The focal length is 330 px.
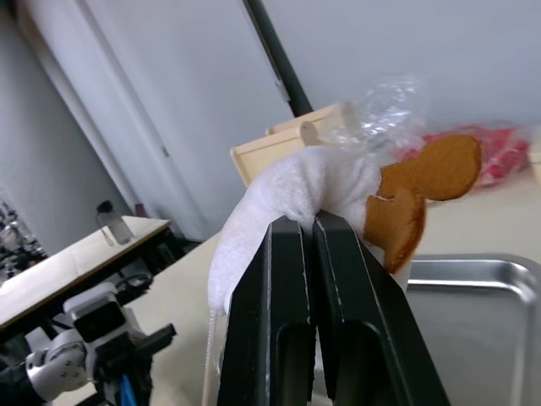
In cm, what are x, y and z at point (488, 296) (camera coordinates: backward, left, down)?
(-31.4, -20.9, 9.1)

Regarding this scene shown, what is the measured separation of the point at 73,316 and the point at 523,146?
0.62m

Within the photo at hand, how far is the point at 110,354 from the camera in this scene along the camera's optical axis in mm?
317

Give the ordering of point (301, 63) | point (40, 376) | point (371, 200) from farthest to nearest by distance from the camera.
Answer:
point (301, 63) → point (40, 376) → point (371, 200)

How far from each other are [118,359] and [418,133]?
1.577 ft

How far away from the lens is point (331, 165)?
104 mm

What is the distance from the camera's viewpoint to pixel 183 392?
377 millimetres

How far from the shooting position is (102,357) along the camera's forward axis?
12.42 inches

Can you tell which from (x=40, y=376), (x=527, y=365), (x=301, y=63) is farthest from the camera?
(x=301, y=63)

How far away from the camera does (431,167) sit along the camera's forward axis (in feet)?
0.26

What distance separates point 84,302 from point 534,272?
0.42 metres

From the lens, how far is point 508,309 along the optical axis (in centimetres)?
29.1

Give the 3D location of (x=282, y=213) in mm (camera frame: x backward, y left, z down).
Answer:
(-99, -4, 4)

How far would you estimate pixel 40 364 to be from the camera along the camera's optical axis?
36.4cm

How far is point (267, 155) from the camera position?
0.79 m

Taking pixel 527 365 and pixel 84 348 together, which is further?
pixel 84 348

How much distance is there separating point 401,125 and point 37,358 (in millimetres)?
636

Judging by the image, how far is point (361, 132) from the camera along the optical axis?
644 mm

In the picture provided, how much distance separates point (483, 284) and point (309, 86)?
795mm

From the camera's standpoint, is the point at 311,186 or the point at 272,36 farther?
the point at 272,36

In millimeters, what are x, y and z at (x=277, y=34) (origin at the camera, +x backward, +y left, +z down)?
(-989, -22, -501)

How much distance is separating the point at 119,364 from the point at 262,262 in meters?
0.31

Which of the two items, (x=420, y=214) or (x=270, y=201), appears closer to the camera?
(x=420, y=214)
